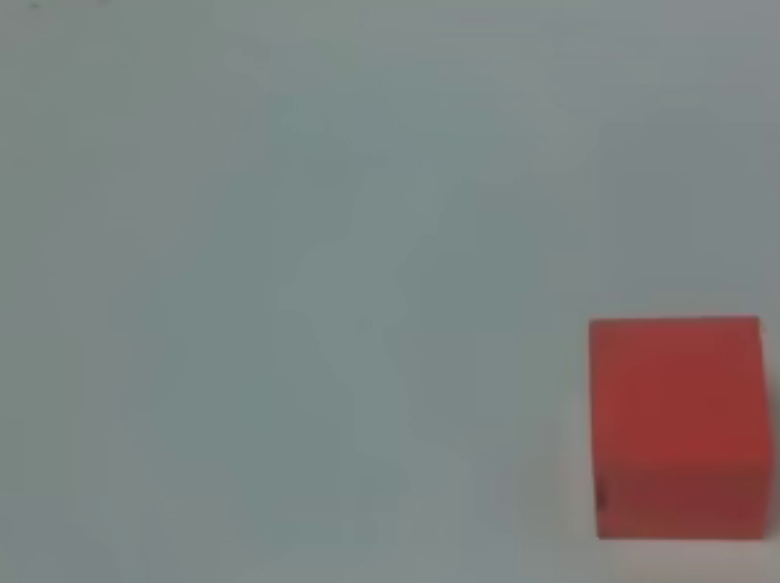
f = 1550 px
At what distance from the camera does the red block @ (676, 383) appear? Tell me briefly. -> The red block @ (676, 383) sits about 359 mm away.
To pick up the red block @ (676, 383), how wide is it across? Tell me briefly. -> Just about 39 mm.
